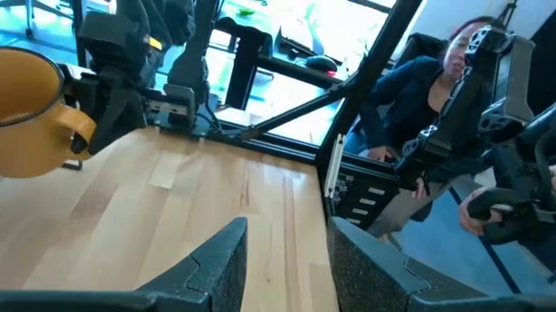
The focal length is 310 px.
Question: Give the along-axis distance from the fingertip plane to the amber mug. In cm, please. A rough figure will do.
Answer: Around 18cm

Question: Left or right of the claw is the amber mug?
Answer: Left

